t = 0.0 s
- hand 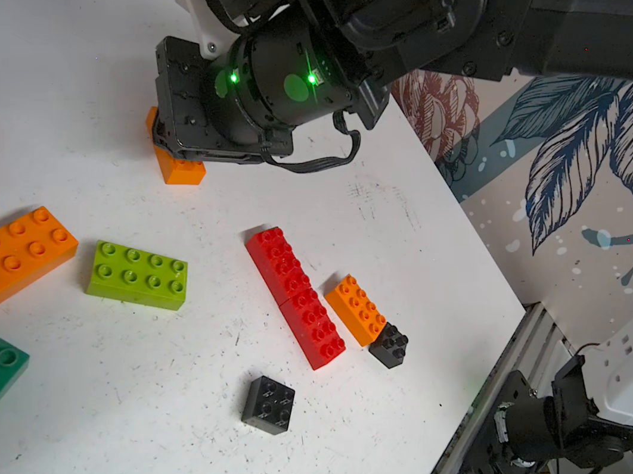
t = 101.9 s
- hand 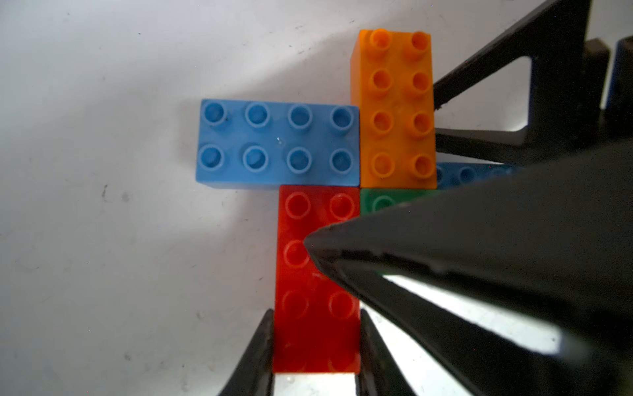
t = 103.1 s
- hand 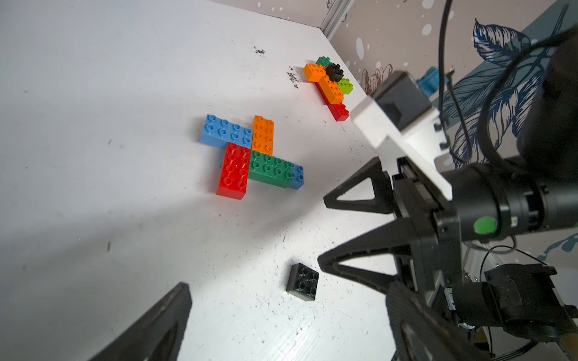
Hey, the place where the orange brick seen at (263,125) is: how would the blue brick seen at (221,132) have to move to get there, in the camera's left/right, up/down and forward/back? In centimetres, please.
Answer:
5.0 cm right, 1.8 cm up, 4.3 cm forward
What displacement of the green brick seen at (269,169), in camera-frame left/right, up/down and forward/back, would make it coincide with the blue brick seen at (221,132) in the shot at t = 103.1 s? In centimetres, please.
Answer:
6.2 cm left, 4.5 cm up, 1.0 cm back
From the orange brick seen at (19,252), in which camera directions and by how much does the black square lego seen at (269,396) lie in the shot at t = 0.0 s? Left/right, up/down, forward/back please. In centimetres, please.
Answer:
14.7 cm right, 9.8 cm down, 6.2 cm forward
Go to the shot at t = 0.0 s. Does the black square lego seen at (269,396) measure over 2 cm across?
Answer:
Yep
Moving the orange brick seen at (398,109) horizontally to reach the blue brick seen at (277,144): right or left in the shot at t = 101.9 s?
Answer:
Left
